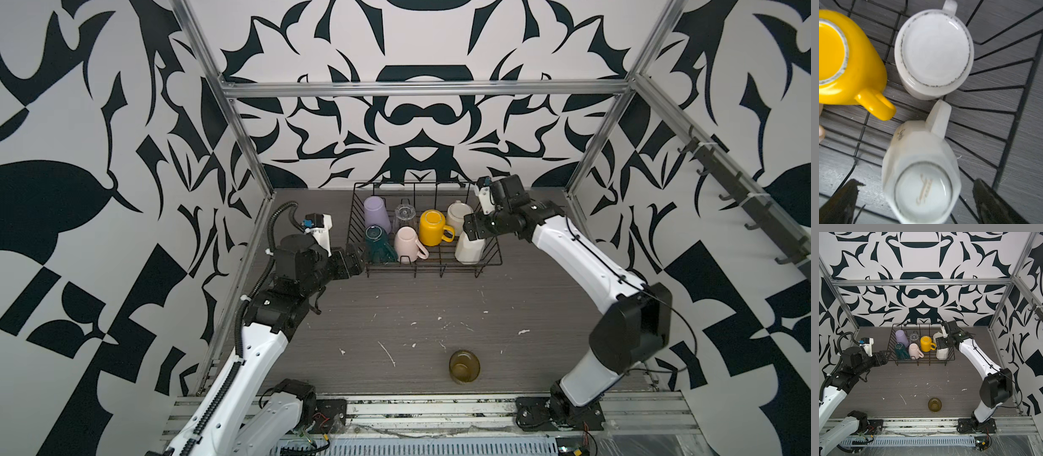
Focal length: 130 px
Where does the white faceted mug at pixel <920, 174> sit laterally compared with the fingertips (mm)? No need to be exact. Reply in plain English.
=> Lining my fingers up with the white faceted mug at pixel <920, 174> takes a sideways move of 4 millimetres to the right.
